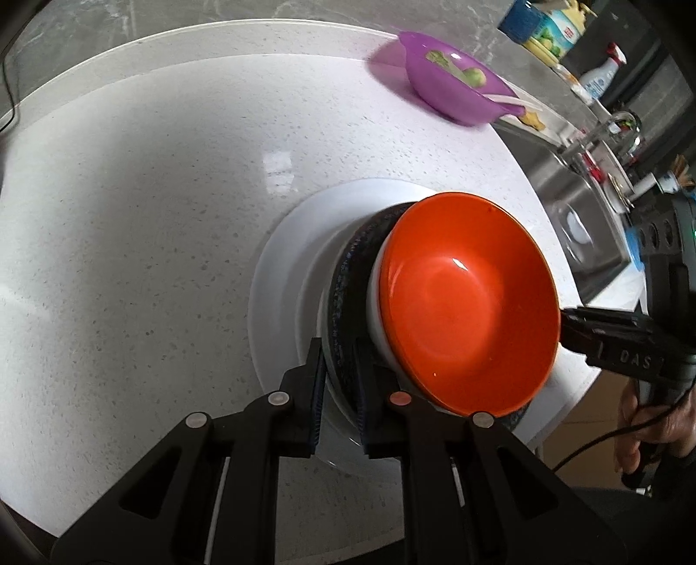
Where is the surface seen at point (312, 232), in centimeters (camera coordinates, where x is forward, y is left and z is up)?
(20.1, 2.6, 4.0)

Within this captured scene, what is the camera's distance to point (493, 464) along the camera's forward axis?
49 millimetres

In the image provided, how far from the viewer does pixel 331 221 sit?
0.207 meters

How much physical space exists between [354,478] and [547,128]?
1110 mm

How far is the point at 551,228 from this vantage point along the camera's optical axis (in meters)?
0.351

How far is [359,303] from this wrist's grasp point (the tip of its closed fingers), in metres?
0.026

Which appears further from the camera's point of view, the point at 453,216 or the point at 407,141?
the point at 407,141

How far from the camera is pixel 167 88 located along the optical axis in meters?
0.240

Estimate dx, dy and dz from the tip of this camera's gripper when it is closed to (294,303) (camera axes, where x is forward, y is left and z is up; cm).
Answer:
(5.5, 3.6, 2.1)

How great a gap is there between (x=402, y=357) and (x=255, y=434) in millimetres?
64

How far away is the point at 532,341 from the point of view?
0.469ft

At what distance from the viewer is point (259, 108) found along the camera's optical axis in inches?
10.22

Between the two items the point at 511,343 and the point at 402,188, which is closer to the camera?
the point at 511,343

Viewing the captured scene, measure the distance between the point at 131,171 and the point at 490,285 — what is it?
34.6 centimetres

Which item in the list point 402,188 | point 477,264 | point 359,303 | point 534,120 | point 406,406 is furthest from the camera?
point 534,120

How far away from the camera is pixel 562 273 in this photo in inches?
12.44

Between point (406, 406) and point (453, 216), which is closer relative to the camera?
point (406, 406)

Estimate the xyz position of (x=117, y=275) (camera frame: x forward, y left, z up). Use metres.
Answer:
(0.165, 0.193, 0.007)

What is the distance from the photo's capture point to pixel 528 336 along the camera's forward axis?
0.481 ft

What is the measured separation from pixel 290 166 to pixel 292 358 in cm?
18.1

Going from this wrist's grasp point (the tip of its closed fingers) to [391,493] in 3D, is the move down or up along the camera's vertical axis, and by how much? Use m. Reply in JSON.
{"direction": "down", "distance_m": 0.124}

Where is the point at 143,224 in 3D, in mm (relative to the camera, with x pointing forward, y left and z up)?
(187, 182, 54)

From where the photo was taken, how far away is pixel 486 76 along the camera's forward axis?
0.362 metres

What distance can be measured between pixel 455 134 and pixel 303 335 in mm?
384

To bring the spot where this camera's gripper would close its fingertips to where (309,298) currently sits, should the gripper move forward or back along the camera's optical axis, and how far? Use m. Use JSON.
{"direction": "forward", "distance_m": 0.054}

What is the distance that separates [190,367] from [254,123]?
0.257 m

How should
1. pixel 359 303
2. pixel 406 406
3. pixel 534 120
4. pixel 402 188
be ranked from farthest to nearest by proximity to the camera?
1. pixel 534 120
2. pixel 402 188
3. pixel 359 303
4. pixel 406 406
